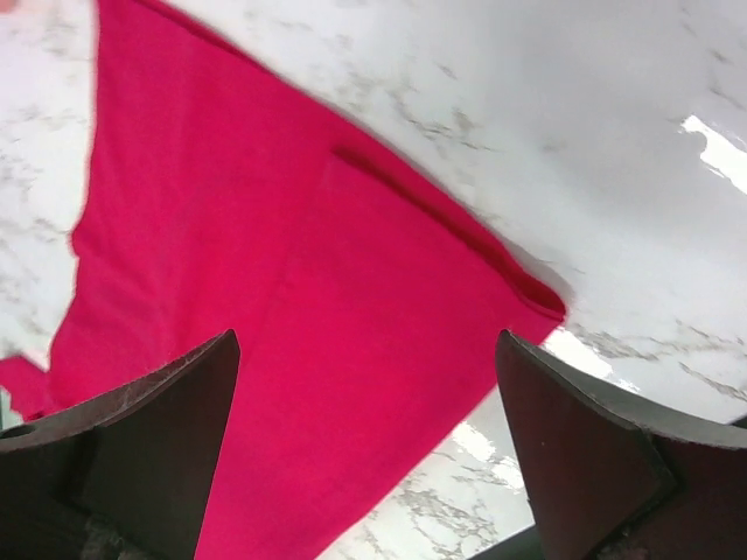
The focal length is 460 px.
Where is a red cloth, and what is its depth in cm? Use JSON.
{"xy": [245, 210], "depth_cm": 27.8}
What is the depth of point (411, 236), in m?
0.23
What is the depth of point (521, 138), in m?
0.19
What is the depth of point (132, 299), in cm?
37.0
